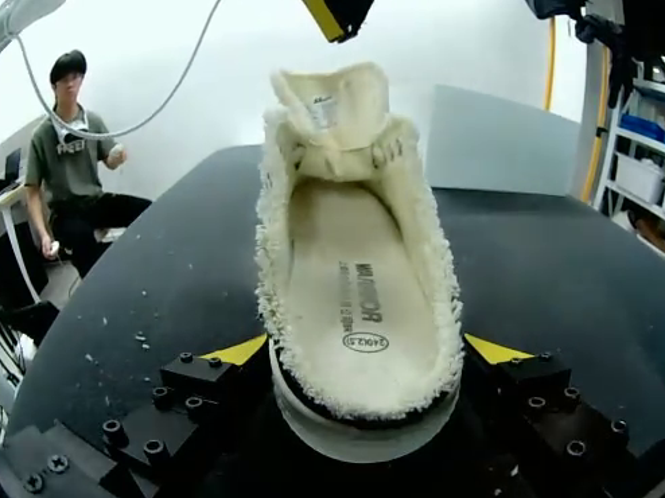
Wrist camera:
- Work out how far the insole located at (x=361, y=279) is from the point at (x=587, y=206). Answer in inches.
= 18.8
- How far back from the lens is the insole located at (x=361, y=279)? Answer in inches.
= 4.9
- Of the point at (x=461, y=50) and the point at (x=531, y=170), which lies nearer to the camera?
= point at (x=531, y=170)
- Which of these two is further from the camera: the point at (x=587, y=206), the point at (x=528, y=220)?
= point at (x=587, y=206)
- In terms of depth, which comes first from the camera: the point at (x=474, y=440) or the point at (x=562, y=345)?
= point at (x=474, y=440)
- At what distance from the camera does the point at (x=477, y=299) appear? Answer in inches.
= 6.4
